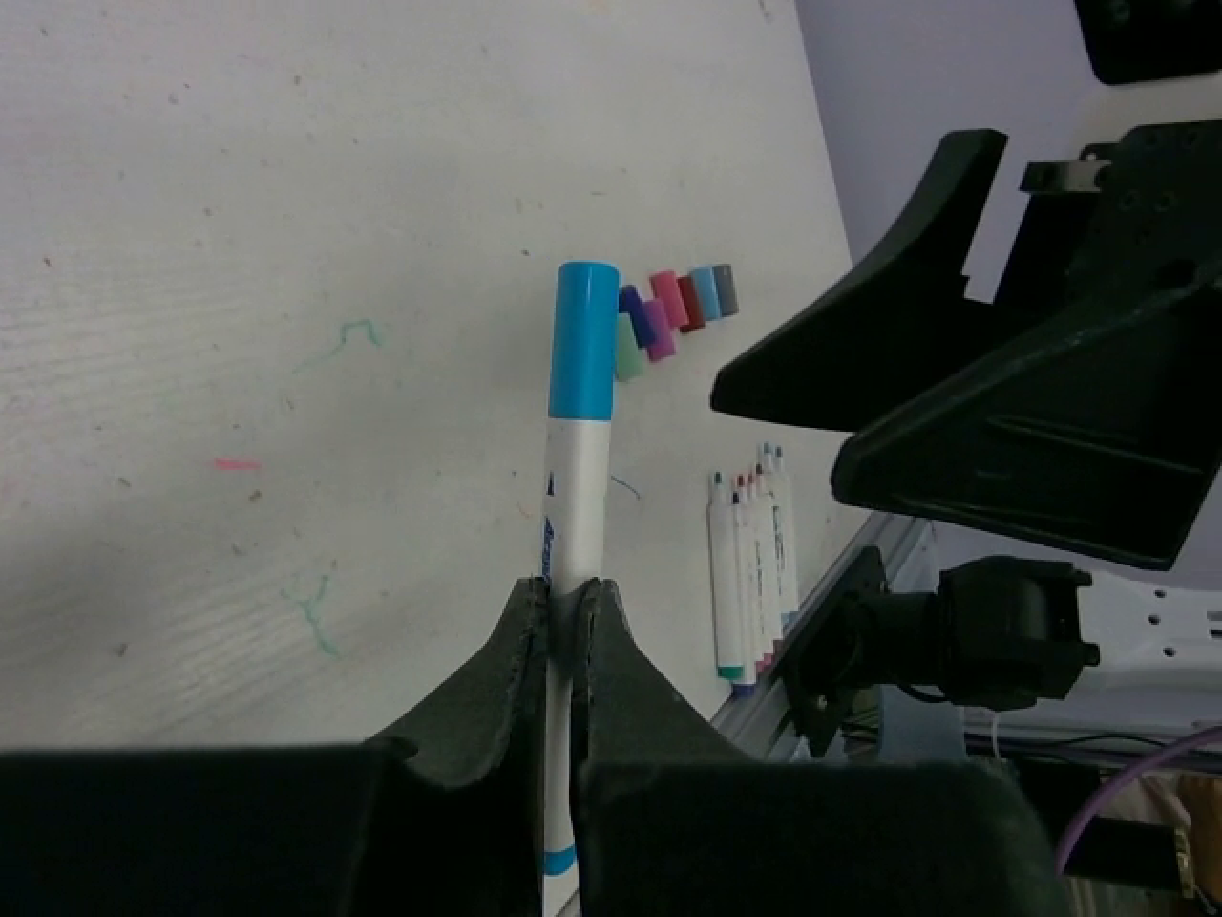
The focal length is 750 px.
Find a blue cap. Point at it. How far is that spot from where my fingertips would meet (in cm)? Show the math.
Where the fingertips would meet: at (581, 587), depth ≈ 14.8 cm
Blue cap: at (583, 341), depth ≈ 13.7 cm
Ahead = object depth - fingertip depth = 13.7 - 14.8 = -1.1 cm
Right of the fingertips ≈ 0.1 cm
Down from the fingertips ≈ -4.7 cm
Total distance = √(ahead² + right² + down²) = √((-1.1)² + 0.1² + (-4.7)²) = 4.8 cm
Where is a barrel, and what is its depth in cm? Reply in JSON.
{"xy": [573, 486], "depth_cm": 13.7}
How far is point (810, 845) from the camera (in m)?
0.03
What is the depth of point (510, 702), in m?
0.08
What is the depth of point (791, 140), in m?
0.60
